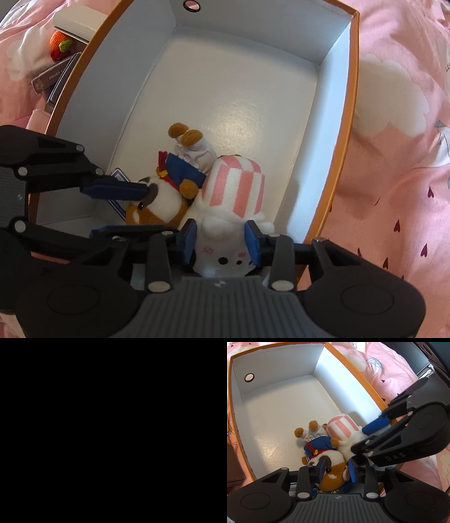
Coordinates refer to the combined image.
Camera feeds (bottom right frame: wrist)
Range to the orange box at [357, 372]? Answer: Approximately 7.7 inches.
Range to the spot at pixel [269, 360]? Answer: Approximately 6.6 inches.
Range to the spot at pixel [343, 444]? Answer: Approximately 7.3 inches.
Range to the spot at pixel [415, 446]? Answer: Approximately 2.8 inches.
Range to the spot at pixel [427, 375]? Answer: Approximately 44.9 inches.
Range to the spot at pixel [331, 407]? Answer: Approximately 10.7 inches.
